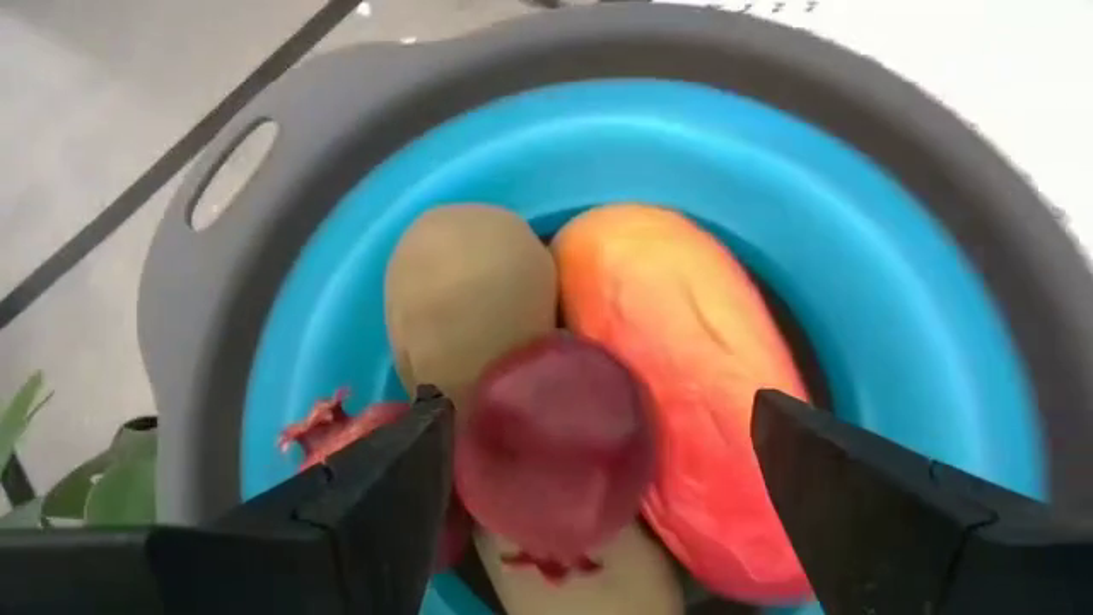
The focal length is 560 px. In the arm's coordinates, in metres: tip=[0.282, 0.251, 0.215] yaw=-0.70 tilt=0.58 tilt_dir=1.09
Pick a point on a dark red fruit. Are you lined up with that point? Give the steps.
Dark red fruit: at (555, 434)
Going straight down, the gripper lands at: (602, 410)
Error right in the image: about -0.009 m
Error up in the image: about -0.005 m
Image right, in the arm's axes = (cos(yaw), sin(yaw)) = (cos(-0.70), sin(-0.70)) = (0.765, -0.644)
Image up, in the arm's axes = (-sin(yaw), cos(yaw)) = (0.644, 0.765)
Move = error right * image right + error up * image up = -0.009 * (0.765, -0.644) + (-0.005) * (0.644, 0.765) = (-0.010, 0.002) m
Goal = tip + move = (0.282, 0.251) + (-0.010, 0.002) = (0.272, 0.253) m
Length of the move = sqrt((-0.010)^2 + 0.002^2) = 0.010 m
Lined up (within 0.02 m)? 0.010 < 0.02, so yes
